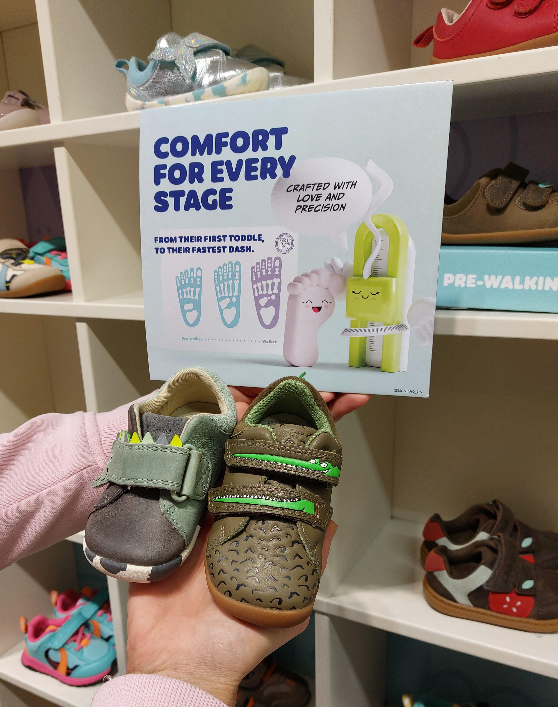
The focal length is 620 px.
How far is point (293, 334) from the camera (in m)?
0.433
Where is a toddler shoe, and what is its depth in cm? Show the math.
Position in the image: (273, 505)
Endpoints: (254, 622), (296, 378)
Size in pixels = √((296 − 254)² + (622 − 378)²) = 248 px
Real size ≈ 14.7 cm
Distance = focal length × real size / size in pixels = 620 × 14.7 / 248 = 36.8 cm
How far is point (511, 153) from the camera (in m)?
0.516
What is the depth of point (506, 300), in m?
0.424
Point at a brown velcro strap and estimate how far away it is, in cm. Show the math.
Position in the image: (269, 503)
Endpoints: (207, 496), (331, 510)
Size in pixels = √((331 − 207)² + (510 − 496)²) = 125 px
Real size ≈ 7.4 cm
Distance = focal length × real size / size in pixels = 620 × 7.4 / 125 = 36.7 cm
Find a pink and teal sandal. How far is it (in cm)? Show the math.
Position in the image: (66, 649)
Endpoints: (21, 628), (111, 667)
Size in pixels = √((111 − 21)² + (667 − 628)²) = 98 px
Real size ≈ 10.4 cm
Distance = focal length × real size / size in pixels = 620 × 10.4 / 98 = 65.8 cm
